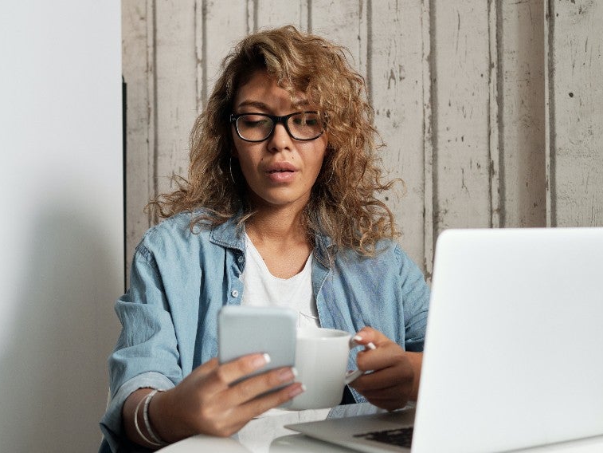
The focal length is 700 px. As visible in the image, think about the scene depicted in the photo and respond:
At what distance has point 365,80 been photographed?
213cm

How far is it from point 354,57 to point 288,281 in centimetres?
96

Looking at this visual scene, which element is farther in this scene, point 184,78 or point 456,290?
point 184,78

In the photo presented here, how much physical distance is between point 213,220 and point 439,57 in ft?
3.23

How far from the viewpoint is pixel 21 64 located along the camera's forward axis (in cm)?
121

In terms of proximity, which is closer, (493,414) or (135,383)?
(493,414)

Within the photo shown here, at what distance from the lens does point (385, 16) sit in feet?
6.95

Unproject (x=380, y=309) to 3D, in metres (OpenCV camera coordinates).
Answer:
(0.17, 0.17, 1.49)

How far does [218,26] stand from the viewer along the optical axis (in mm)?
2265

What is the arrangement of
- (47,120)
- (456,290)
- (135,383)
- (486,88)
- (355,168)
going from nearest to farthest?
(456,290), (135,383), (47,120), (355,168), (486,88)

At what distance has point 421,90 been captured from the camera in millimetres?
2090

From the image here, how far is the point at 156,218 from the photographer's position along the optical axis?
2.31 meters

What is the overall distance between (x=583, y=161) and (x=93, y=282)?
1.23 metres

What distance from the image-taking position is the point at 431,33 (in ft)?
6.82

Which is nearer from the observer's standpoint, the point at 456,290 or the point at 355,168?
the point at 456,290

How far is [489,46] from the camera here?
2.02 m

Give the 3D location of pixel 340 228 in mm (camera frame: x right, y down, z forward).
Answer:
(86, 4, 1556)

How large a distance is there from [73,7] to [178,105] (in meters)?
0.89

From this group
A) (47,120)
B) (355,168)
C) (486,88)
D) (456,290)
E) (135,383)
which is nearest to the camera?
(456,290)

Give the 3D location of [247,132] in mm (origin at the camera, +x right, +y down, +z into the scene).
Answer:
(-108, -187, 1410)

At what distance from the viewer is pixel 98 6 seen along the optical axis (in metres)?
1.51

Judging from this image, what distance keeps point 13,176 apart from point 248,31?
1.22 m

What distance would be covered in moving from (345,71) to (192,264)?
1.87ft
